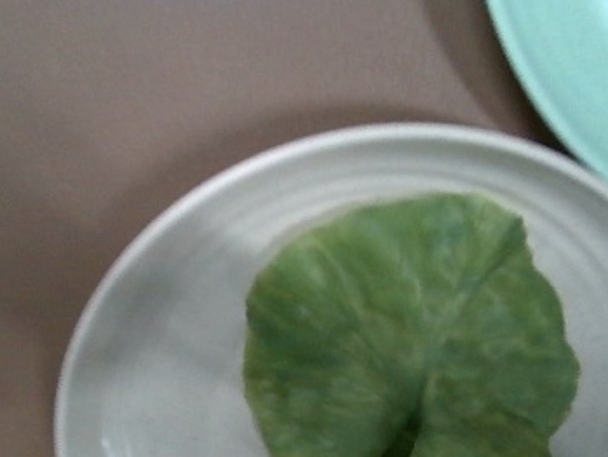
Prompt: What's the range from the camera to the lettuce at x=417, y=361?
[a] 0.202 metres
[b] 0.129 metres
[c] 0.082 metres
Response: [a]

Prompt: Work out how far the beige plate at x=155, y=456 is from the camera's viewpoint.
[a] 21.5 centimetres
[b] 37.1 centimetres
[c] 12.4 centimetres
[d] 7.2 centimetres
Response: [a]

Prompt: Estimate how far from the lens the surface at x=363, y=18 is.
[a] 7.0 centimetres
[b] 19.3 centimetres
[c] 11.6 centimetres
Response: [b]

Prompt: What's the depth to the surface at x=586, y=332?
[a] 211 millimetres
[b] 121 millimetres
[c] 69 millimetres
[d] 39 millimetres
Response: [a]

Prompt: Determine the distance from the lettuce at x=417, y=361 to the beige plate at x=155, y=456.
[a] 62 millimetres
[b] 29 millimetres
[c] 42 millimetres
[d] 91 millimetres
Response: [d]

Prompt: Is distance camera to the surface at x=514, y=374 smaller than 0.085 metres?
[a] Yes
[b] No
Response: [b]

